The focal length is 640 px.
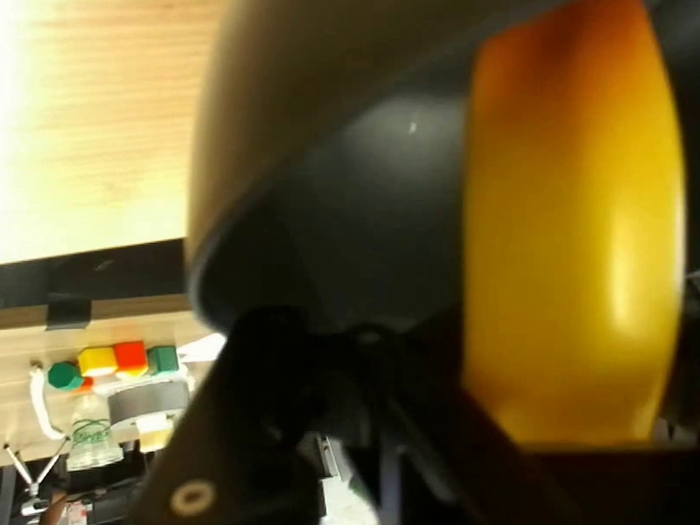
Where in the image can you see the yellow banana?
(575,218)

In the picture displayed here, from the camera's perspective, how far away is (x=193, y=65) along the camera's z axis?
15.0cm

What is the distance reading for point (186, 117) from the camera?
168 mm

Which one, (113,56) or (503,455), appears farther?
(113,56)

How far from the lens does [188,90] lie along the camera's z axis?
158 mm

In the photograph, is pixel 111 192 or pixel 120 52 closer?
pixel 120 52

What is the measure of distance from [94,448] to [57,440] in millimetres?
431

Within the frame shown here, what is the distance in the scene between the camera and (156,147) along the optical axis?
0.178 metres

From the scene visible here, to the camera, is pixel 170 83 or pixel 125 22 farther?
pixel 170 83

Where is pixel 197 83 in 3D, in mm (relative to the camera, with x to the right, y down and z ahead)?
(-36, -43, 157)

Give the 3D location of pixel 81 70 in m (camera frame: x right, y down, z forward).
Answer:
(-0.058, -0.042, 0.146)

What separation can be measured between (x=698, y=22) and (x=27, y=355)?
0.947 metres

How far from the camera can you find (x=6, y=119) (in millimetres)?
156

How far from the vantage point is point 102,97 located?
6.10 inches

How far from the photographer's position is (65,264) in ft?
3.097

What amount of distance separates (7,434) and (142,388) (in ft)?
1.775

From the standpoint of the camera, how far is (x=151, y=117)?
0.166 metres

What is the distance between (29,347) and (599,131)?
2.997 ft
